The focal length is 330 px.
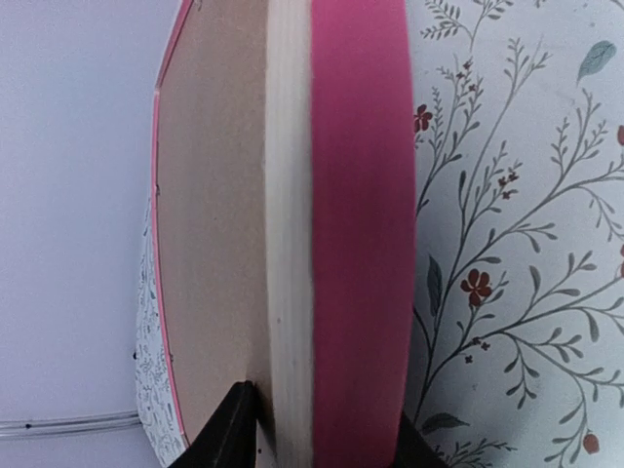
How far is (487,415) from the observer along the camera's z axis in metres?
0.12

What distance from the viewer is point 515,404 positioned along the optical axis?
11.3 centimetres

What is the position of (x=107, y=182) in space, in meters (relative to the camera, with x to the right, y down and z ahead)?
(-0.340, -0.079, 0.488)

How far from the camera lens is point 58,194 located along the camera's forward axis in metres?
0.44

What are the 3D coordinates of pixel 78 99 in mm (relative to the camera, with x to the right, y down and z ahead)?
(-364, -205, 411)

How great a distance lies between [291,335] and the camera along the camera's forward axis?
5.8cm

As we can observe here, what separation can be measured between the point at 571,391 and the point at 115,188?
61.1 cm

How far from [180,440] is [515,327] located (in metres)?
0.48

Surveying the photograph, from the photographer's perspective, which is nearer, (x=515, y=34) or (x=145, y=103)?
(x=515, y=34)

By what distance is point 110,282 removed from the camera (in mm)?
541

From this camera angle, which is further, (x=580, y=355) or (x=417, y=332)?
(x=417, y=332)

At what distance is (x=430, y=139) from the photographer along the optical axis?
154 millimetres

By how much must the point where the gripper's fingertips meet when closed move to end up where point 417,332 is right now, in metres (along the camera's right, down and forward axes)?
(0.054, 0.000, 0.061)

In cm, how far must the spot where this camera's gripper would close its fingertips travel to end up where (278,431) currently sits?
3.4

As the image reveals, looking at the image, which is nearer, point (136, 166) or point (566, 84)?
point (566, 84)

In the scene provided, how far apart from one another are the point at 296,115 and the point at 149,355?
1.871 feet

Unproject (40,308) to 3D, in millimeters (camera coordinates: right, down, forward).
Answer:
(-493, 145, 461)

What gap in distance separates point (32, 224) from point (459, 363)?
60.5 cm

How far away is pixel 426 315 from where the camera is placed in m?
0.15

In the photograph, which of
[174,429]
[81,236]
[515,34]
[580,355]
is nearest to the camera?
[580,355]

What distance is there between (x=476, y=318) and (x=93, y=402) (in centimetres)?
80.0

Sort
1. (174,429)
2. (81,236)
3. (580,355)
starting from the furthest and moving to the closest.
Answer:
1. (81,236)
2. (174,429)
3. (580,355)

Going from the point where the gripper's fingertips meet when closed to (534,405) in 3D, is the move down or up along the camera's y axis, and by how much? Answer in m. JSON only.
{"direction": "down", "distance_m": 0.024}

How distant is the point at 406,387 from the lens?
156mm

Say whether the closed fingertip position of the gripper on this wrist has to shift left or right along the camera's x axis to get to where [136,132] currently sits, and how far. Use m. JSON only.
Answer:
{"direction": "left", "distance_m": 0.289}

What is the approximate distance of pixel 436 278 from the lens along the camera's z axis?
0.15m

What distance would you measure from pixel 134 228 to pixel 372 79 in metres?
0.59
